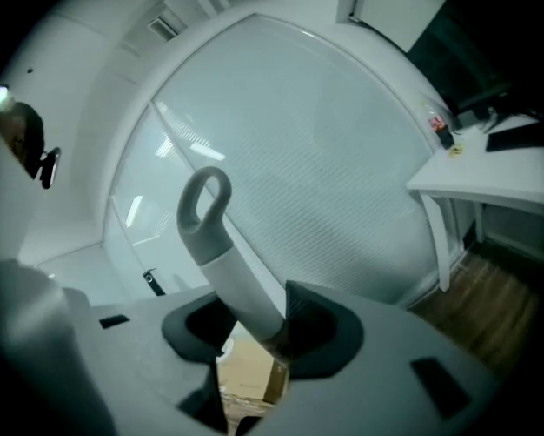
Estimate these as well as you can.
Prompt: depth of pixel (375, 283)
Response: 59.7 cm.

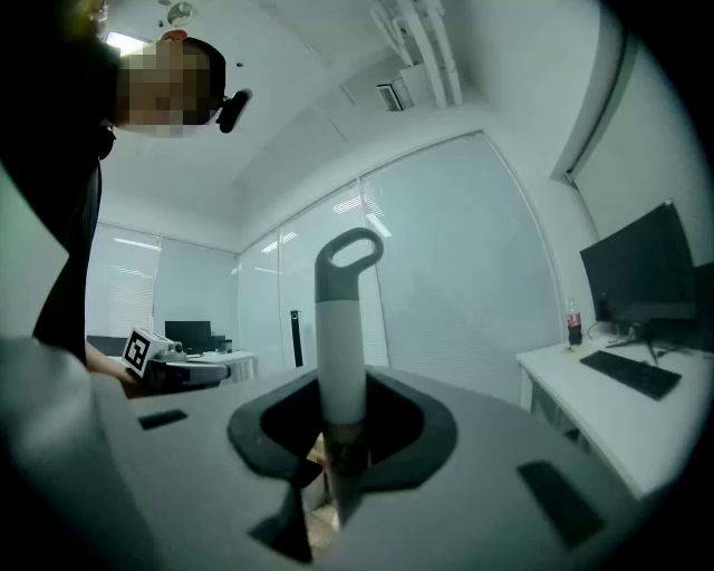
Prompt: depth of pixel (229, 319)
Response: 226.0 cm.

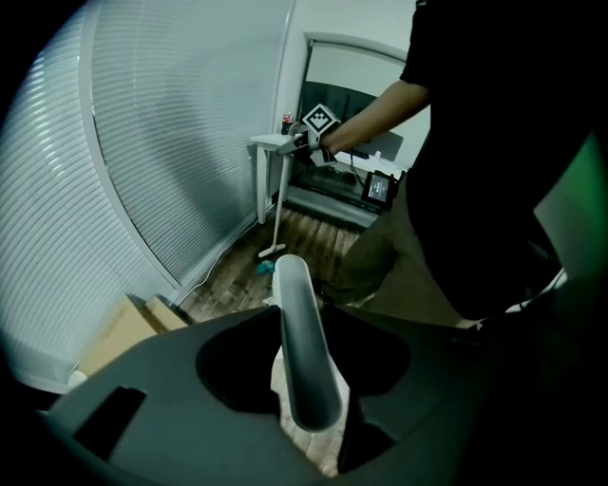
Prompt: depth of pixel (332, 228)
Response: 147.0 cm.

